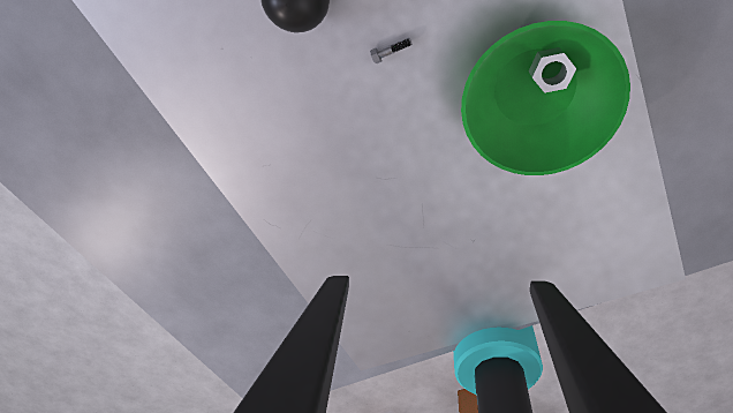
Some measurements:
Question: I'm aiming for the nut: left or right from here?
Answer: I'm going with right.

Question: As viewed from the wrist camera, by how much is the bolt above or below the gripper's line?
Answer: 3.2cm up.

Question: How do I get my jaws over to point <359, 23>? Need all three directions.
Answer: About 4.5cm to the left, 4.9cm up and 23.3cm forward.

Question: How far would the fingers have to move in a straight line to touch the bowl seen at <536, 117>?
Answer: roughly 25.2cm

Question: how far in front of the tool tip is the bolt, along the approach
Answer: That'd be 22.7cm.

